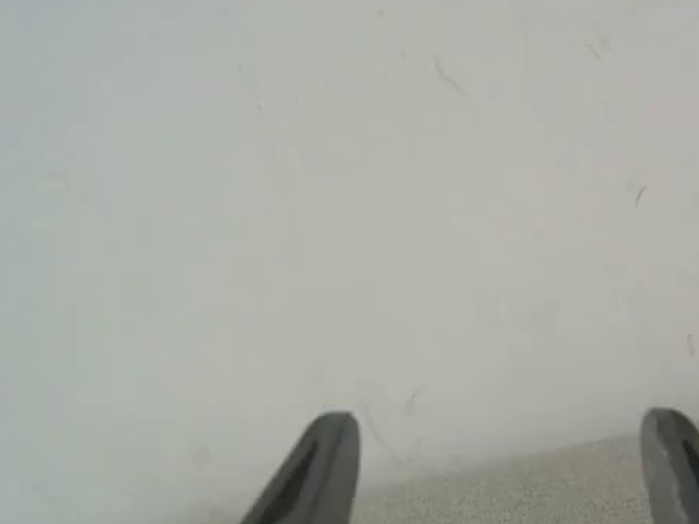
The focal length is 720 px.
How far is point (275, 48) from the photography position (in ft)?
1.493

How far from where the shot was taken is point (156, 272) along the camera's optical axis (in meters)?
0.512

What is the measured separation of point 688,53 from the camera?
42.4 centimetres

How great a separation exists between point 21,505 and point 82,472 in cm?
6.0

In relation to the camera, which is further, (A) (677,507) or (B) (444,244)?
(B) (444,244)

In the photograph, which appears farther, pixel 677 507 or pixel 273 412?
pixel 273 412

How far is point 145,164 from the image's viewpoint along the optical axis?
0.488 m

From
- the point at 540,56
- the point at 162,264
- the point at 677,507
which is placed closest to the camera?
the point at 677,507

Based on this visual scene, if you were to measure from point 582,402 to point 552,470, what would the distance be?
0.130 m

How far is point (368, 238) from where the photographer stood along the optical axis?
48.8 cm

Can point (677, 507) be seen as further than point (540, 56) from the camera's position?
No

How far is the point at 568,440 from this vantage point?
52.7 centimetres

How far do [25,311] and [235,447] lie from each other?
16.4cm

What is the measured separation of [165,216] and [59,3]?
13.0 cm

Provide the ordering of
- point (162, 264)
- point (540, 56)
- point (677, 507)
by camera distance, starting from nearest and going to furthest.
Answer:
1. point (677, 507)
2. point (540, 56)
3. point (162, 264)

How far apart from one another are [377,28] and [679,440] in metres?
0.394

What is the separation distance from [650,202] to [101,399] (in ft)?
1.324

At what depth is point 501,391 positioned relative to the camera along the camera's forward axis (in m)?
0.518

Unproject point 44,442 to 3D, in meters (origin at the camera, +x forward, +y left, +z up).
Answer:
(0.569, 0.214, -0.131)

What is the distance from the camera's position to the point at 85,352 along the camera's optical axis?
53.9 cm

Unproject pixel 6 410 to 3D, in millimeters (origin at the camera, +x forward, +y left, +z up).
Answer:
(561, 234, -106)

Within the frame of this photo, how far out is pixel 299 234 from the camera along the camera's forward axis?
492 millimetres

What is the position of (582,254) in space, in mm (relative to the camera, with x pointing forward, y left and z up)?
(475, -157, 6)
